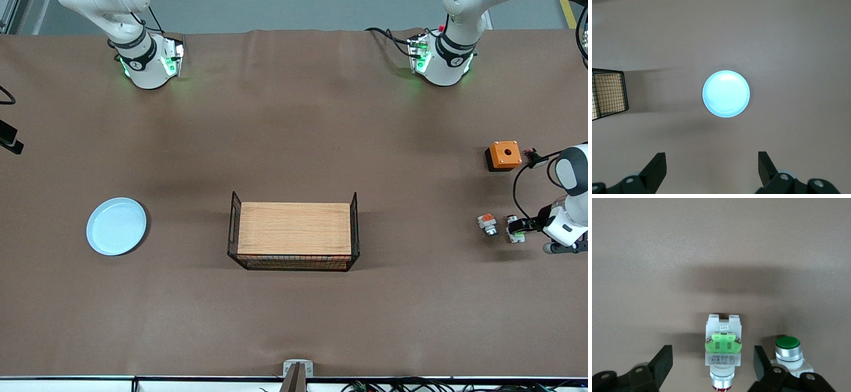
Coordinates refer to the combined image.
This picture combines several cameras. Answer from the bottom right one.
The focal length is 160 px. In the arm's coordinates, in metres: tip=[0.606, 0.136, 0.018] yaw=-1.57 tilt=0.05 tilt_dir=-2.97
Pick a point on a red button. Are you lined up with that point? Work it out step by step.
Red button: pixel (722, 353)
Going straight down, the gripper lands at: (712, 355)
Gap right in the image ≈ 0.010 m
Gap up in the image ≈ 0.004 m
Image right, in the arm's axes = (cos(yaw), sin(yaw)) = (cos(-1.57), sin(-1.57)) = (0.001, -1.000)
Image up, in the arm's axes = (-sin(yaw), cos(yaw)) = (1.000, 0.001)
Move = gap right × image right + gap up × image up = 0.010 × (0.001, -1.000) + 0.004 × (1.000, 0.001) = (0.004, -0.010) m
Goal = tip + move = (0.606, 0.136) + (0.004, -0.010) = (0.610, 0.126) m
Length of the move = √(0.004² + (-0.010)²) = 0.011 m
Lined up (within 0.02 m)? 0.011 < 0.02, so yes
